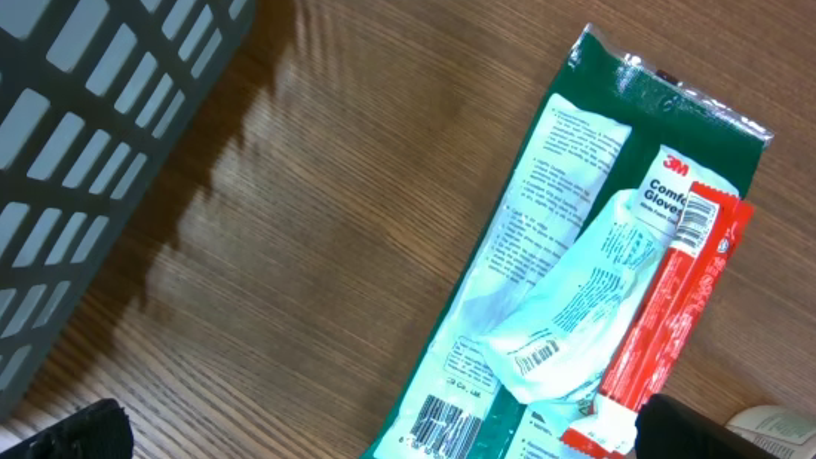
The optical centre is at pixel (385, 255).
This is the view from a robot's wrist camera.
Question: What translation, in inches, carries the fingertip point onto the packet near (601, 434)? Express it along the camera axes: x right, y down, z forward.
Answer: [4.3, 2.3, 5.7]

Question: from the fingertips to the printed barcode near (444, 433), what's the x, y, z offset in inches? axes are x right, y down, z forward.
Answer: [1.3, 2.7, 6.9]

